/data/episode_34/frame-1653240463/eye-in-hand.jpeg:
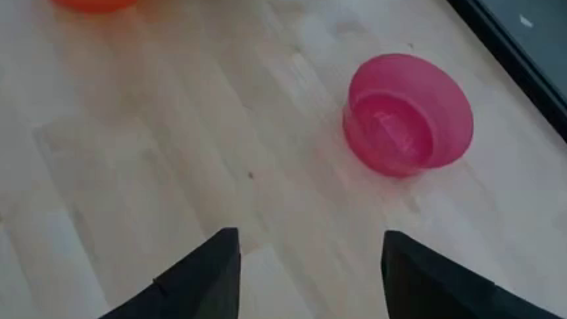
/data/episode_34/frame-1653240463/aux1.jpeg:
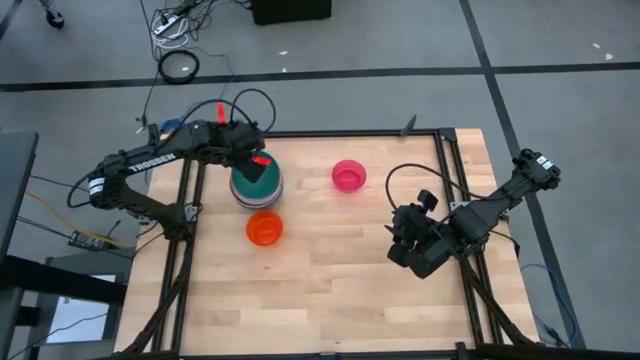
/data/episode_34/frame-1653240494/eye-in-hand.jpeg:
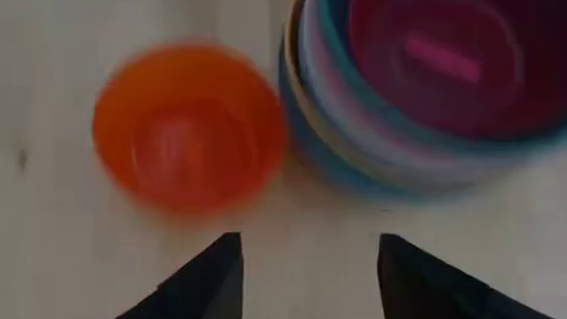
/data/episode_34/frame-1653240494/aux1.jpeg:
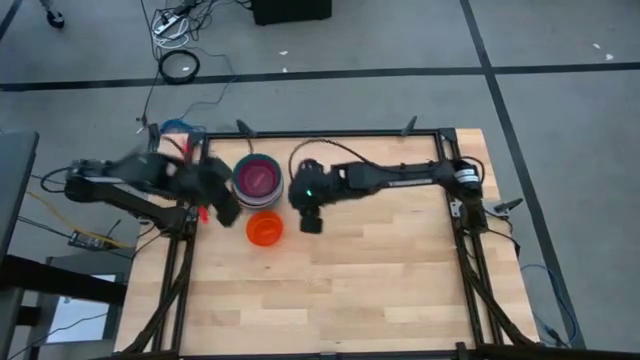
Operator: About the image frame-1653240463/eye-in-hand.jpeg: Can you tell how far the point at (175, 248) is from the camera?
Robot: ~33.0 centimeters
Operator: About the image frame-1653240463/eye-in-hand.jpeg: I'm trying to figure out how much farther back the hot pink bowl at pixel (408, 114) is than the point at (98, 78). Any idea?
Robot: ~5.7 centimeters
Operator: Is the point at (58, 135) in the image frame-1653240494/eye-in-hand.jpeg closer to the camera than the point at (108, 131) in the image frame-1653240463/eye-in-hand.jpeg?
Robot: Yes
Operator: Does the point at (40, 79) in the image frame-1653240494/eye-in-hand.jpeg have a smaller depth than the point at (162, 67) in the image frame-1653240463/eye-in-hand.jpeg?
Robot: Yes
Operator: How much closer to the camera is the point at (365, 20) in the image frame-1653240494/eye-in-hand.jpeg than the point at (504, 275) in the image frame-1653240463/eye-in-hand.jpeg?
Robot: 14.6 centimeters
